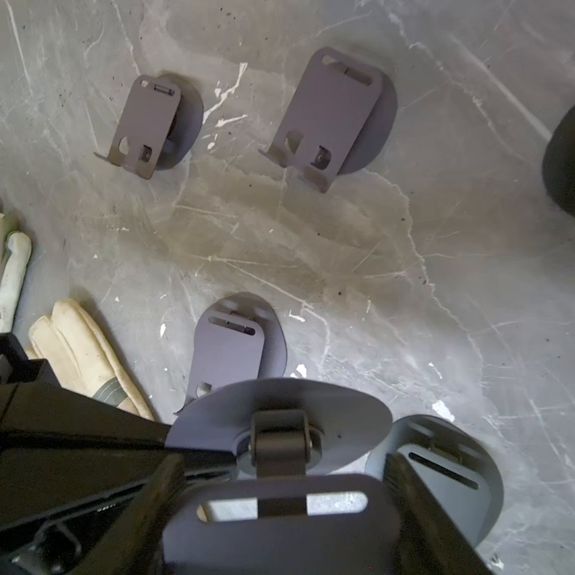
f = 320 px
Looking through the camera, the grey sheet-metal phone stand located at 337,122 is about 23.4 centimetres away.
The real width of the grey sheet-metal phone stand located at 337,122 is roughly 7.6 centimetres.
